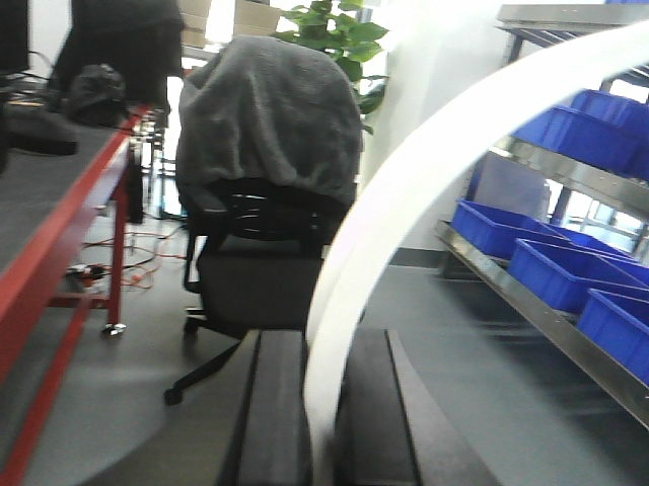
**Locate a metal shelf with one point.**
column 537, row 324

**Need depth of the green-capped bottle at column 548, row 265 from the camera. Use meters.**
I'd need a view that shows the green-capped bottle, and this one doesn't.

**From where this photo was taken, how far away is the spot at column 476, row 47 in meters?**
I'd say 2.43m.

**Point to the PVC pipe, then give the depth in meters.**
column 406, row 182, 0.08m

